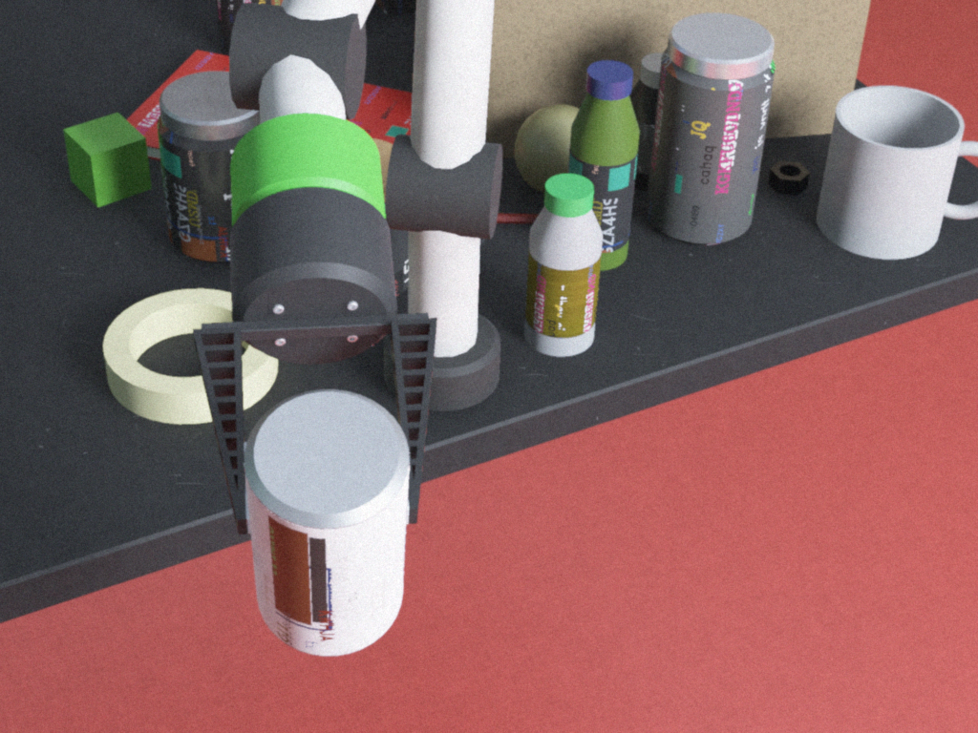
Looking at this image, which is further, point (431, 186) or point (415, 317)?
point (431, 186)

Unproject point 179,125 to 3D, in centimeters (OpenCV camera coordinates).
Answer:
(-20.3, -15.8, 110.4)

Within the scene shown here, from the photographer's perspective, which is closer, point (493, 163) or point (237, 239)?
point (237, 239)

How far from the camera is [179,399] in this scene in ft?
3.366

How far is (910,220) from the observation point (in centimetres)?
118.0

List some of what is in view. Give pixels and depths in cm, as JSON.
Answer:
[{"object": "nut", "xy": [789, 178], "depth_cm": 125.4}, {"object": "bottle", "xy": [563, 269], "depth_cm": 105.8}]

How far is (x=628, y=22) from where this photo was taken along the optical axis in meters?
1.235

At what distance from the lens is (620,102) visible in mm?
1107

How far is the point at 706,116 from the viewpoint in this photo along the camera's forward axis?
3.720 feet

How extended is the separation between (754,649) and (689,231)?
0.796m

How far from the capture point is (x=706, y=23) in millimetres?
1151

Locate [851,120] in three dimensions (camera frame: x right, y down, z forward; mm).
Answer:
(261, -177, 1217)

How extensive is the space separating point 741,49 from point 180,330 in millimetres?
416

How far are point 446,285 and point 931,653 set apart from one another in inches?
41.84

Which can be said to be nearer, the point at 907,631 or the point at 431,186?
the point at 431,186

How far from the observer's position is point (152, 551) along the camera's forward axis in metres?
0.968

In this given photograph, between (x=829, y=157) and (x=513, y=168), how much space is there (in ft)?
0.778

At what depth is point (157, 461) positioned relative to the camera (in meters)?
1.011
